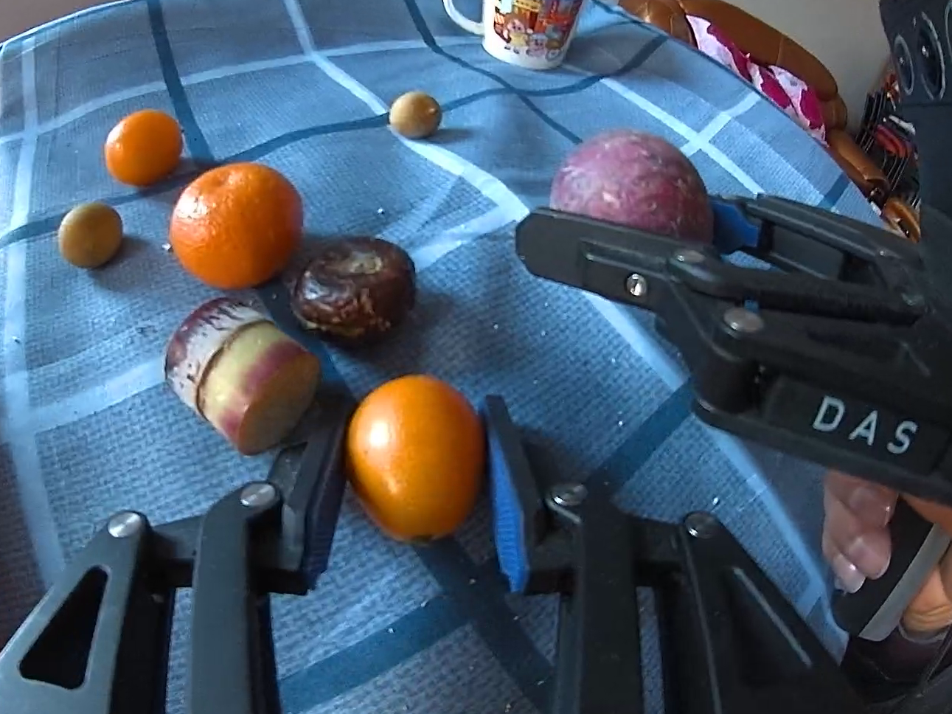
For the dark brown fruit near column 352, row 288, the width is 3.6 cm.
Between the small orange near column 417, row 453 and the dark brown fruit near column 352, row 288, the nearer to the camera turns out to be the small orange.
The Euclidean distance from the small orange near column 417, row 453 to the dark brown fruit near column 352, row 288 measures 5.6 cm.
